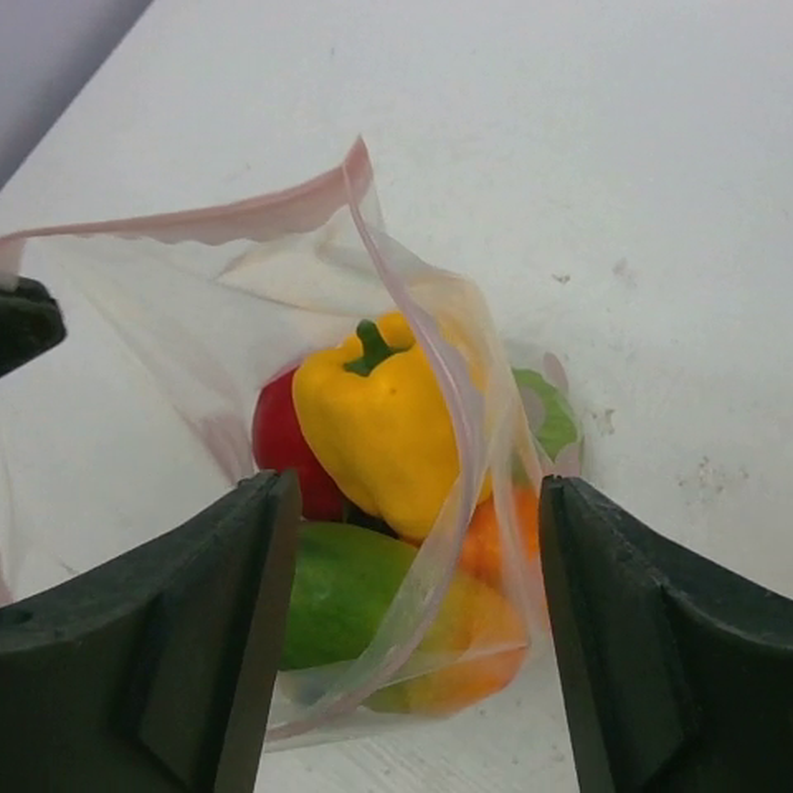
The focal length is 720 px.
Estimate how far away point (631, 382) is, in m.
0.427
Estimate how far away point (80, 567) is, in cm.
46.3
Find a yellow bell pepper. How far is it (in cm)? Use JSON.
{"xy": [370, 405], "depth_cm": 24.7}
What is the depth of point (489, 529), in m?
0.269
